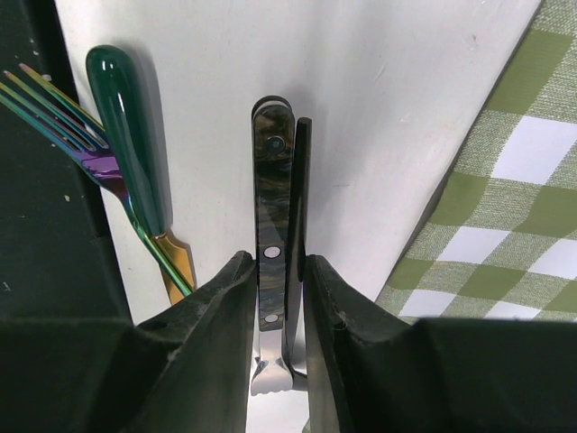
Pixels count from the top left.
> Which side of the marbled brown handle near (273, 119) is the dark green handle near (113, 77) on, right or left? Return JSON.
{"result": "left"}
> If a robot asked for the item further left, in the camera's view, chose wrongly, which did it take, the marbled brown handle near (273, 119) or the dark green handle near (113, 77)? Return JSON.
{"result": "the marbled brown handle"}
